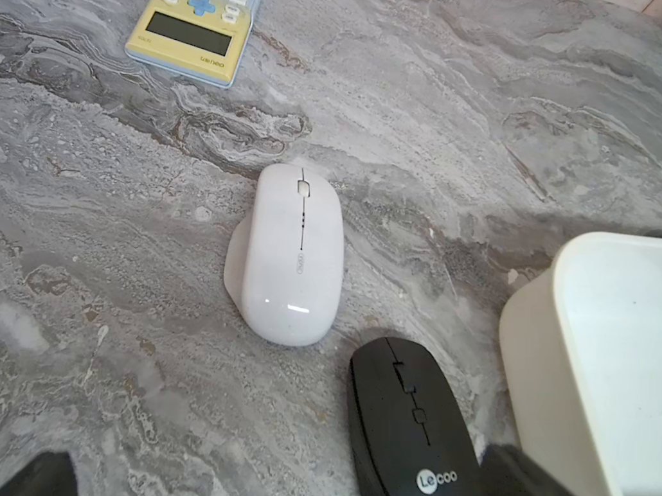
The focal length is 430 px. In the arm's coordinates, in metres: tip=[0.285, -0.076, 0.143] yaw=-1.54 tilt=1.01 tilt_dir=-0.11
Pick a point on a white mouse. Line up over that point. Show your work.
White mouse: pixel (288, 253)
Going straight down, the gripper lands at: (219, 475)
Gap right in the image ≈ 0.028 m
Gap up in the image ≈ 0.099 m
Image right, in the arm's axes = (cos(yaw), sin(yaw)) = (cos(-1.54), sin(-1.54)) = (0.031, -1.000)
Image up, in the arm's axes = (-sin(yaw), cos(yaw)) = (1.000, 0.031)
Move = gap right * image right + gap up * image up = 0.028 * (0.031, -1.000) + 0.099 * (1.000, 0.031) = (0.100, -0.025) m
Target = tip + move = (0.285, -0.076) + (0.100, -0.025) = (0.385, -0.101) m
Distance to move = sqrt(0.100^2 + (-0.025)^2) = 0.103 m
Lined up to begin with (within 0.02 m)? 0.103 >= 0.02, so no
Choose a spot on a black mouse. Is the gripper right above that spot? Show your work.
Black mouse: pixel (411, 444)
Going straight down, the gripper lands at: (219, 475)
Gap right in the image ≈ 0.087 m
Gap up in the image ≈ 0.011 m
Image right, in the arm's axes = (cos(yaw), sin(yaw)) = (cos(-1.54), sin(-1.54)) = (0.031, -1.000)
Image up, in the arm's axes = (-sin(yaw), cos(yaw)) = (1.000, 0.031)
Move = gap right * image right + gap up * image up = 0.087 * (0.031, -1.000) + 0.011 * (1.000, 0.031) = (0.014, -0.087) m
Target = tip + move = (0.285, -0.076) + (0.014, -0.087) = (0.299, -0.163) m
Distance to move = sqrt(0.014^2 + (-0.087)^2) = 0.088 m
Lined up (within 0.02 m)? 0.088 >= 0.02, so no
